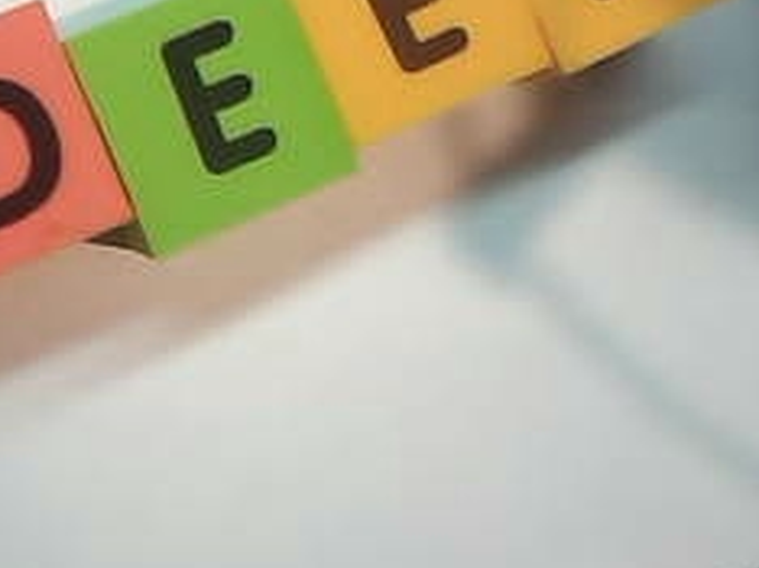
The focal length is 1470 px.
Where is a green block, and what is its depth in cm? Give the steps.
Position in the image: (202, 82)
Endpoints: (166, 0), (257, 212)
Size in the image = √((257 − 166)² + (212 − 0)²) = 231 px
Physical size ≈ 4.9 cm
Depth = focal length × physical size / size in the image = 1470 × 4.9 / 231 = 31.2 cm
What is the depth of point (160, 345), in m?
0.358
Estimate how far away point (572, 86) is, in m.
0.379
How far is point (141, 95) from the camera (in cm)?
31.2
